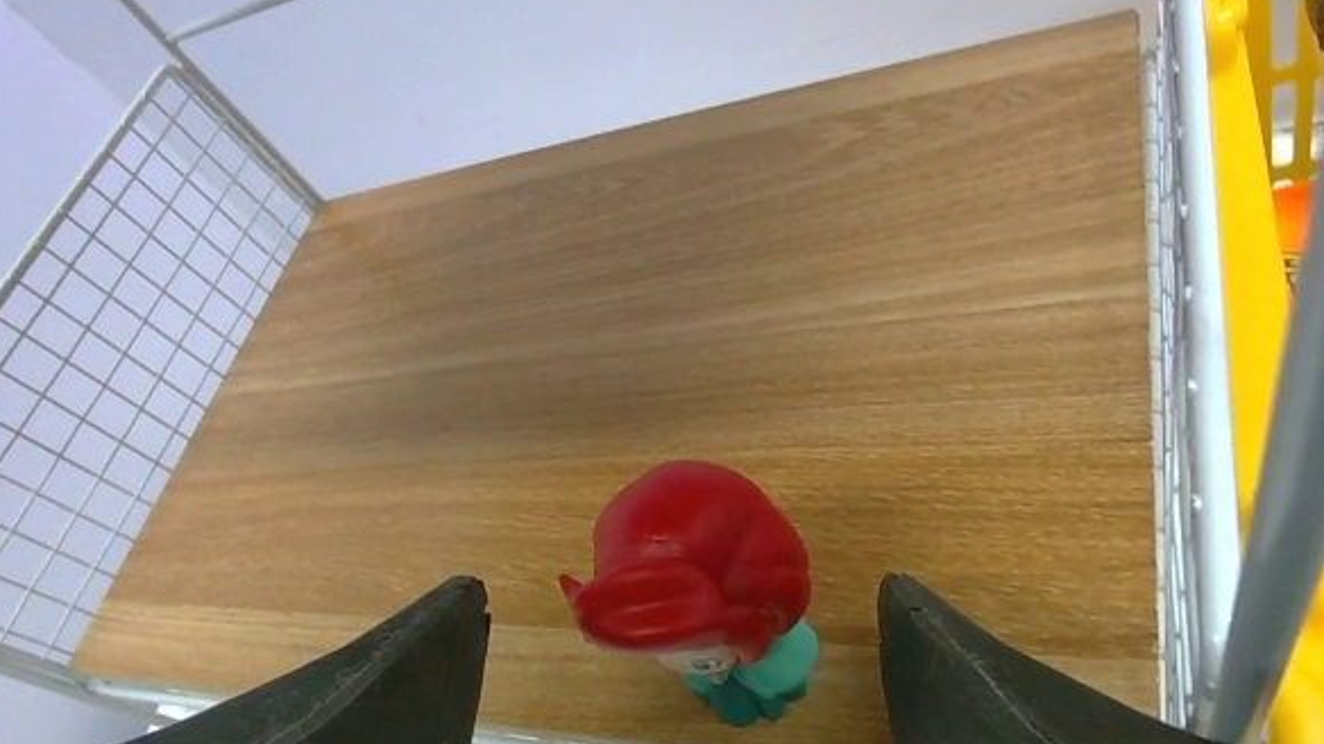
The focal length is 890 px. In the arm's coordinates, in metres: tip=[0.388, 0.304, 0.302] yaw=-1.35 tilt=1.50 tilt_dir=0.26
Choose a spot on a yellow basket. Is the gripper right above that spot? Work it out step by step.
Yellow basket: pixel (1316, 733)
Going straight down, the gripper lands at: (679, 601)
Offset right in the image ≈ 0.091 m
Offset up in the image ≈ -0.024 m
Image right, in the arm's axes = (cos(yaw), sin(yaw)) = (cos(-1.35), sin(-1.35)) = (0.219, -0.976)
Image up, in the arm's axes = (-sin(yaw), cos(yaw)) = (0.976, 0.219)
Move = offset right × image right + offset up × image up = 0.091 × (0.219, -0.976) + (-0.024) × (0.976, 0.219) = (-0.003, -0.094) m
New position = tip + move = (0.388, 0.304) + (-0.003, -0.094) = (0.385, 0.210) m
Distance to move = √((-0.003)² + (-0.094)²) = 0.094 m
Lined up (within 0.02 m)? 0.094 ≥ 0.02, so no
